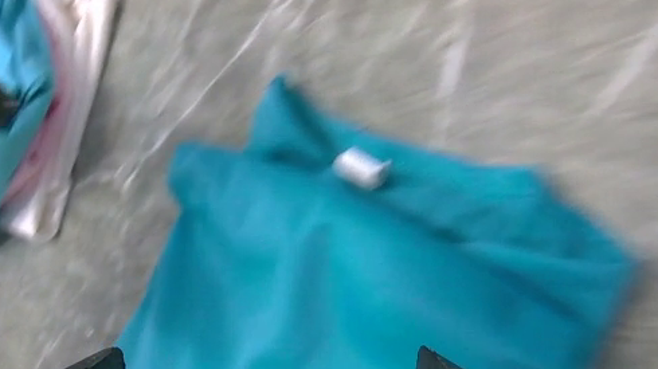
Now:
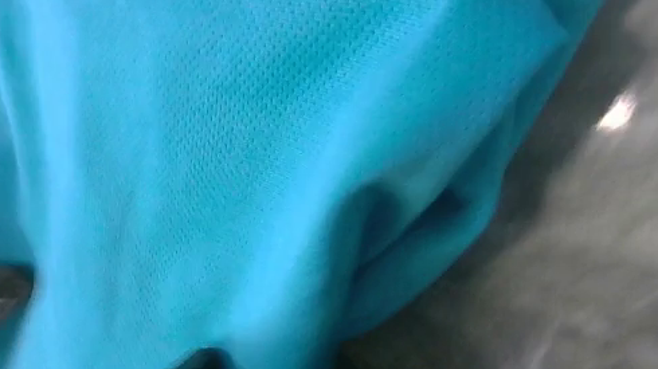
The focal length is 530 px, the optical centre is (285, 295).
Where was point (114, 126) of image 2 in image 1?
[303, 326]
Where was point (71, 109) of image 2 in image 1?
[272, 307]
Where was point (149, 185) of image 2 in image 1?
[320, 364]
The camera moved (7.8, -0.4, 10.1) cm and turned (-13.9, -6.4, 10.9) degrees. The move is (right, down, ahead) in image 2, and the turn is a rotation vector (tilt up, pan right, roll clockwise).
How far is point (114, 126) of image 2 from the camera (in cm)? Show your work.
Match in image 1: (303, 326)
Lens distortion: small
Without the rotation = (303, 326) rotated by (13.9, 6.4, -10.9) degrees = (357, 187)
Shift in x = 357 - 114 = 243 px
Pixels from centre = 357 - 285 = 72 px
Depth = (focal length * move right - pixels from centre * move ahead) / shift = (530 * 7.8 - 72 * 10.1) / 243 = (4134 - 727.2) / 243 = 3406.8 / 243 = 14.0 cm
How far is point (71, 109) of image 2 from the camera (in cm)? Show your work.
Match in image 1: (272, 307)
Lens distortion: small
Without the rotation = (272, 307) rotated by (13.9, 6.4, -10.9) degrees = (322, 174)
Shift in x = 322 - 71 = 251 px
Pixels from centre = 322 - 285 = 37 px
Depth = (focal length * move right - pixels from centre * move ahead) / shift = (530 * 7.8 - 37 * 10.1) / 251 = (4134 - 373.7) / 251 = 3760.3 / 251 = 15.0 cm
